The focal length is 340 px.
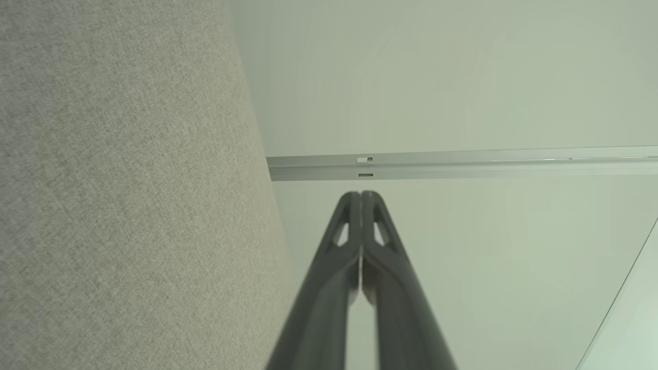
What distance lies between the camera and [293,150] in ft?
2.63

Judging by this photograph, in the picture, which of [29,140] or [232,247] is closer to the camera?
[29,140]

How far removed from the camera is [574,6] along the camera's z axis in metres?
0.58

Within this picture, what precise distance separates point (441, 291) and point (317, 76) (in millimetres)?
687

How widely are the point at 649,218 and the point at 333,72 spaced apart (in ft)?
2.84

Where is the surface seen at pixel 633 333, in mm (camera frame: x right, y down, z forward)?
(966, 474, 992)

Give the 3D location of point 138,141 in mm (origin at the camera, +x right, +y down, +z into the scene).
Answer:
(-117, -27, 214)

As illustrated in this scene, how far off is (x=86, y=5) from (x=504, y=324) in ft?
3.98

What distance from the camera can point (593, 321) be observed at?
990mm

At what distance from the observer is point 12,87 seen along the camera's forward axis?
0.14m

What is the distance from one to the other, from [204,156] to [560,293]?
107.3 cm

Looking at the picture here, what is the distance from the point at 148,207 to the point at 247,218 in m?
0.17

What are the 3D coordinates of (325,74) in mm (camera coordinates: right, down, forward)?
(-5, -227, 692)

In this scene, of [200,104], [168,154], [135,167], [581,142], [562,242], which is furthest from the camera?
[562,242]

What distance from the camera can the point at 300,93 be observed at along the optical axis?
0.72 metres

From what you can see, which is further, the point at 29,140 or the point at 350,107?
the point at 350,107

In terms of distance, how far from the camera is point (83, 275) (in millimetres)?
175

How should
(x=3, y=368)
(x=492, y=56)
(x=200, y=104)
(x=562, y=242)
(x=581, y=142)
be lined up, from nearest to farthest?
1. (x=3, y=368)
2. (x=200, y=104)
3. (x=492, y=56)
4. (x=581, y=142)
5. (x=562, y=242)

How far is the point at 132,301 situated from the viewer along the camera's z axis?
0.679 feet

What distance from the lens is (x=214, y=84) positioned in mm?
319

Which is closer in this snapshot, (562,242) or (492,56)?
(492,56)

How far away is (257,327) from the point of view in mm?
395

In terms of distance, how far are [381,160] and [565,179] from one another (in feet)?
1.43
